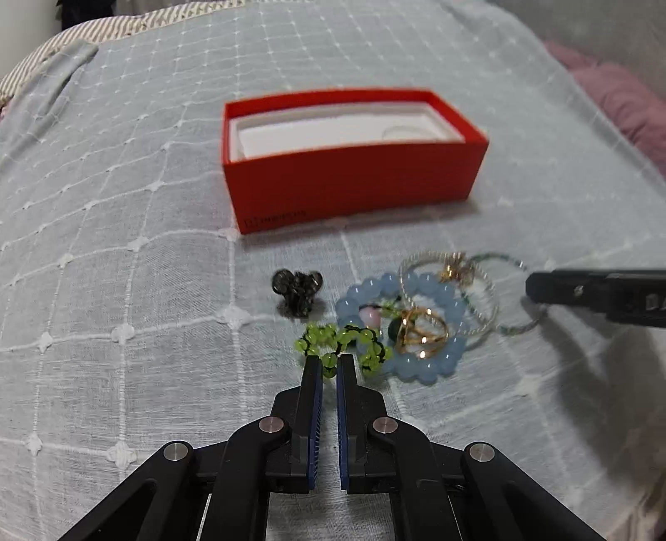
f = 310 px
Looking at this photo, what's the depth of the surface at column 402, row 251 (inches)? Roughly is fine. about 8 inches
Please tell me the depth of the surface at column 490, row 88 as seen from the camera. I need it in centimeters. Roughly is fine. about 45 centimeters
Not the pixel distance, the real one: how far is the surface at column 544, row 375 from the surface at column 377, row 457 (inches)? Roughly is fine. about 5 inches
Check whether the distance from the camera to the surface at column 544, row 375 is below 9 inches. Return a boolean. true
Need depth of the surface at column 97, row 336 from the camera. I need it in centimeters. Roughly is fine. about 14 centimeters
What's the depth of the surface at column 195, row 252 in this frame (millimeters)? about 184 millimeters
